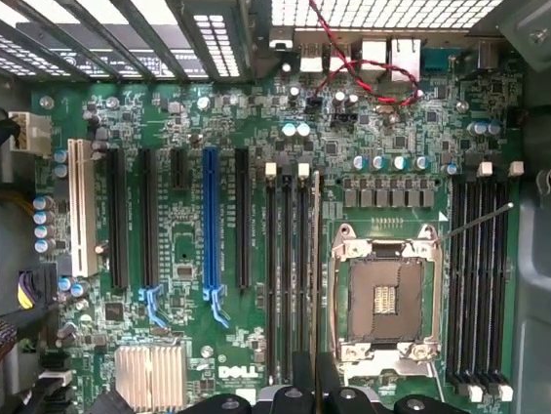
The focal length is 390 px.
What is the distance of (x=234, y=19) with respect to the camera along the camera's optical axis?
0.160 meters

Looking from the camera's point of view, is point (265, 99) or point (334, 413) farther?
point (265, 99)

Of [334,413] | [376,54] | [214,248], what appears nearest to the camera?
[334,413]

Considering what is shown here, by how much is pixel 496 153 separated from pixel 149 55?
0.741 feet

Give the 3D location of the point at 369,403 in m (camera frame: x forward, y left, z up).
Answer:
(0.092, -0.023, -0.049)

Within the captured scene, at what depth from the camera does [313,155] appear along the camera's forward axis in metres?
0.256

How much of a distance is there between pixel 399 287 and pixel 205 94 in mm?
183

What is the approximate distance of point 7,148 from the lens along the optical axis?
0.234m

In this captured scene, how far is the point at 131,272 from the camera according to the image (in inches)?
10.11

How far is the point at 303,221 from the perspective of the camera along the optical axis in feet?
0.827

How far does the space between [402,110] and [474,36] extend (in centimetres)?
5.8

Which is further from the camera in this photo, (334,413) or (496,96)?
(496,96)

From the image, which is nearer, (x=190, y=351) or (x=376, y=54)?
(x=376, y=54)

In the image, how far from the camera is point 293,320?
0.845 ft

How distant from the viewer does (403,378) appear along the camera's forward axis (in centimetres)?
26.1

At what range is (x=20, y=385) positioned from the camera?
0.826 feet

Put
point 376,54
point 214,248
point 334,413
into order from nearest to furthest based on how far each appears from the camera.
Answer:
point 334,413, point 376,54, point 214,248

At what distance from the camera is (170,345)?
0.835ft

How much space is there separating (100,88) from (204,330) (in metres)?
0.174

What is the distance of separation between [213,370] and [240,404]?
186 mm

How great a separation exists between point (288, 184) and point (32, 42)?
6.06 inches

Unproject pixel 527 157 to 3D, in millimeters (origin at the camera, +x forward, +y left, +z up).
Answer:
(252, -169, 33)

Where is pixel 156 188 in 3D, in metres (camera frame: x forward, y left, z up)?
(0.254, 0.078, 0.012)
